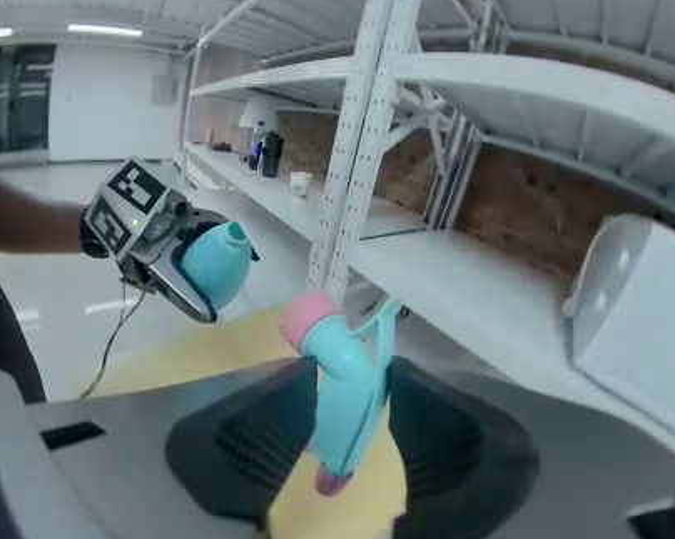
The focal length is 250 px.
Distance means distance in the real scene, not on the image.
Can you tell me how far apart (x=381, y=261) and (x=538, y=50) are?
104.4cm

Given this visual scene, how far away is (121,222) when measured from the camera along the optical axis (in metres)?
0.198

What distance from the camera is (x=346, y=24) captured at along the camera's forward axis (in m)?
0.868

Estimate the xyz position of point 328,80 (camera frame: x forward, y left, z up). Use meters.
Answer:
(0.560, 0.031, 0.500)

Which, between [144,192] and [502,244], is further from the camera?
[502,244]

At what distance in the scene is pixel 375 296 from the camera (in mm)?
1227

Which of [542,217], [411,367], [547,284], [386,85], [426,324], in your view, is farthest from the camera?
[426,324]

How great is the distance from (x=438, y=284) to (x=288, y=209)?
493mm

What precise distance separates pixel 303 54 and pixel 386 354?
1.977 m

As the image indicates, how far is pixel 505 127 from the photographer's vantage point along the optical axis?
607 millimetres

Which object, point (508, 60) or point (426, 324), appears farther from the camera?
point (426, 324)

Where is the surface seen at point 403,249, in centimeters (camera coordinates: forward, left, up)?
(67.4, -18.1, 5.3)

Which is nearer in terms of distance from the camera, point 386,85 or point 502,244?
point 386,85

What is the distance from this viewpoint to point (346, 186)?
0.565 meters

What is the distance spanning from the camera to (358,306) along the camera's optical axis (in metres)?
1.147

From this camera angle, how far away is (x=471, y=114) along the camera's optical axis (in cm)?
58.0

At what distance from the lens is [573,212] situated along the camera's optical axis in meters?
0.665

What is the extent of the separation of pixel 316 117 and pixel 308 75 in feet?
3.624

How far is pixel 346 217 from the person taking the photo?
22.78 inches

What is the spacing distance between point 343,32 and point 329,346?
4.933 ft

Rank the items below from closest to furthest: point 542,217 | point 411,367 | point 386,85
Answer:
point 411,367 → point 386,85 → point 542,217

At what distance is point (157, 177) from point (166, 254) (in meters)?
0.089

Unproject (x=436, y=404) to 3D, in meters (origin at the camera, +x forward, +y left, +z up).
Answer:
(0.077, -0.032, -0.046)
